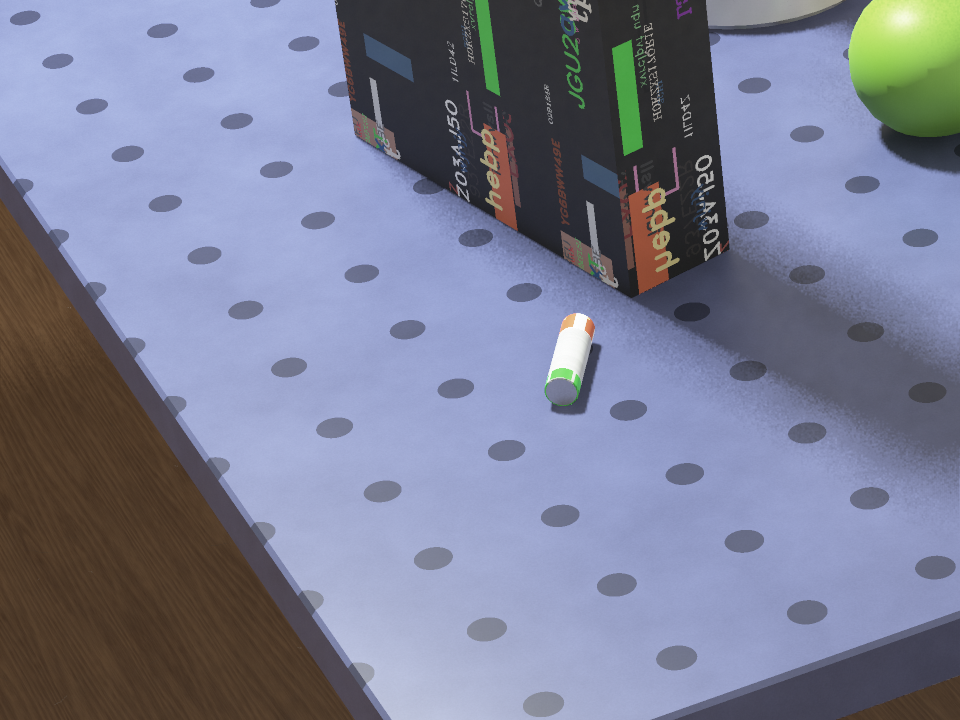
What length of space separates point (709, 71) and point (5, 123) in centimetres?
39.5

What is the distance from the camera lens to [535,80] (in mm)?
1736

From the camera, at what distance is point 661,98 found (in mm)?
1710

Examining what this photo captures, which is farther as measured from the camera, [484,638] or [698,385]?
[698,385]

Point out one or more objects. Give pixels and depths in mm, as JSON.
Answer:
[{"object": "battery", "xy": [569, 359], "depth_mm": 1683}]

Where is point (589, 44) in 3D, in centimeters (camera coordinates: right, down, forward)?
(4.5, -13.1, 168.7)

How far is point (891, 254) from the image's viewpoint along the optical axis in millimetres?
1751

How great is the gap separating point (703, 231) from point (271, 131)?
0.830ft

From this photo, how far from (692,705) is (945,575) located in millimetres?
120

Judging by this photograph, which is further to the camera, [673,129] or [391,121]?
[391,121]

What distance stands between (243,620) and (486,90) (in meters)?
1.464

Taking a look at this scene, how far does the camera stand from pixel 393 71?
1838mm

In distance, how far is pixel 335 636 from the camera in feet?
5.123

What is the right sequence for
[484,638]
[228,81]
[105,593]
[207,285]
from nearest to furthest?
[484,638], [207,285], [228,81], [105,593]

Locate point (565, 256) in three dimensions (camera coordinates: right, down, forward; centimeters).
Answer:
(3.7, -4.5, 177.6)

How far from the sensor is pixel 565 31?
5.573 feet

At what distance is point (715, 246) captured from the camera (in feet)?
5.783

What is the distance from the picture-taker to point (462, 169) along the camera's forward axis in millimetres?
1822
